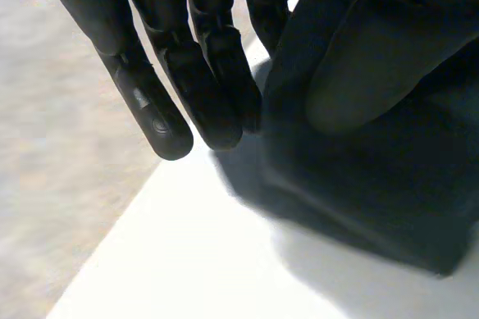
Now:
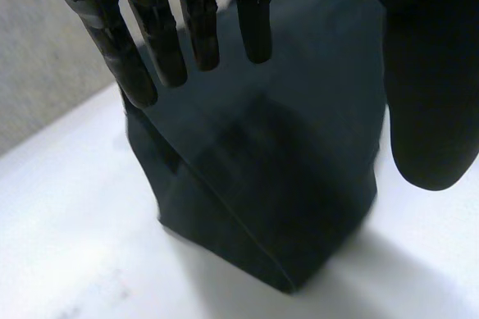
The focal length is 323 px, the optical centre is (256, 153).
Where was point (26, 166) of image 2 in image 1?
[103, 296]
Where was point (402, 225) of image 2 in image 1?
out of view
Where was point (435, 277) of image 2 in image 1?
out of view
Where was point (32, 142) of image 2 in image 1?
[105, 252]
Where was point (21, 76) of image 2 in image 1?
[73, 180]
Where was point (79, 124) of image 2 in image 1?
[149, 219]
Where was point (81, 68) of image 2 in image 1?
[132, 148]
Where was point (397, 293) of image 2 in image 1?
out of view
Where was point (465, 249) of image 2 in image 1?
out of view
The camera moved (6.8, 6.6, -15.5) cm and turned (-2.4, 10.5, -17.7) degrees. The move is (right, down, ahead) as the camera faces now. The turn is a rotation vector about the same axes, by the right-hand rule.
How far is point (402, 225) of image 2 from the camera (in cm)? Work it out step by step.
In image 1: out of view, so can't triangulate
Depth: about 17.1 cm
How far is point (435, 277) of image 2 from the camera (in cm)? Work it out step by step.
In image 1: out of view, so can't triangulate
Depth: about 14.7 cm
